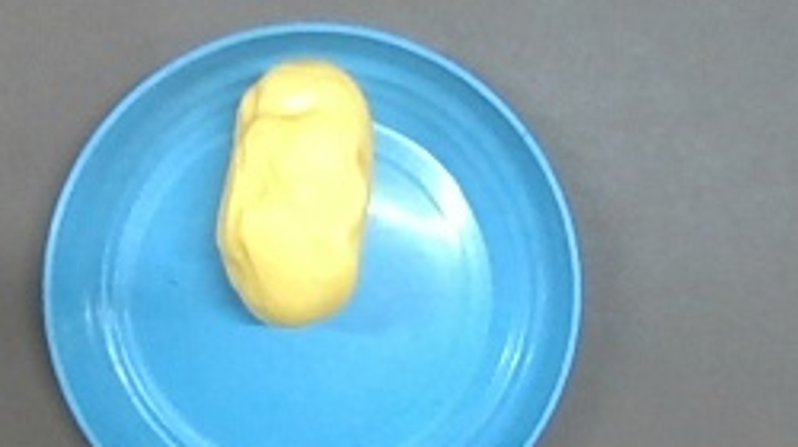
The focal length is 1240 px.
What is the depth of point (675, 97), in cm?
47.0
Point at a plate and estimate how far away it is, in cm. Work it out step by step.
Position in the image: (346, 435)
Edges: (46, 290), (579, 290)
Apparent span = 579 - 46 = 533 px
Actual span ~ 19.7 cm
Distance from the camera = focal length * actual span / apparent span = 1240 * 19.7 / 533 = 45.8 cm
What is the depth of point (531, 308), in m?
0.467
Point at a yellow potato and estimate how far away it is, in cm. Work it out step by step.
Position in the image: (298, 196)
Edges: (278, 324), (314, 61)
Apparent span = sqrt((314 - 278)**2 + (324 - 61)**2) = 265 px
Actual span ~ 9.0 cm
Distance from the camera = focal length * actual span / apparent span = 1240 * 9.0 / 265 = 42.1 cm
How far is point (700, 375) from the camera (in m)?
0.486
